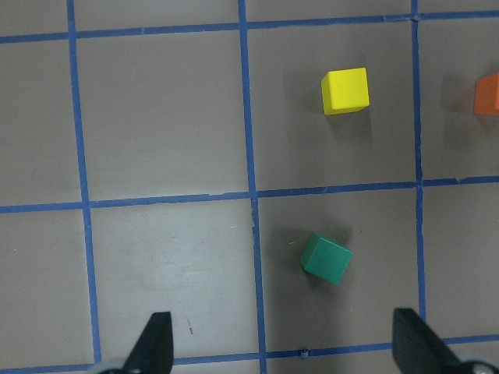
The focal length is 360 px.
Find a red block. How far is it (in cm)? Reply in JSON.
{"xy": [487, 86], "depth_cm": 49.3}
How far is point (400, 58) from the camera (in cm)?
51.4
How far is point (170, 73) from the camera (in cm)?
50.7
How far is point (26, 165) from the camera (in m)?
0.508
